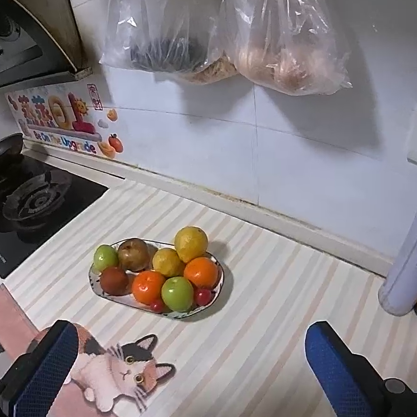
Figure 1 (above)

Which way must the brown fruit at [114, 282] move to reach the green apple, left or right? Right.
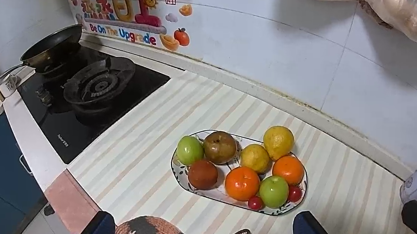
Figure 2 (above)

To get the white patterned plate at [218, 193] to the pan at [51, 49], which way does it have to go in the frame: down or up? Up.
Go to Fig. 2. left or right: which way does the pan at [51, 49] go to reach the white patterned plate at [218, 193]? Right.
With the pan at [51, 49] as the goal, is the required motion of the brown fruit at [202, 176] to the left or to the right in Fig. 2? Left.
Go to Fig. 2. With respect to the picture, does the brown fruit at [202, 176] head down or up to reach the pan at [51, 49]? Up.
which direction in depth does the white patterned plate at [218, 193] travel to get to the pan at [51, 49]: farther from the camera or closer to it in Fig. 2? Farther.
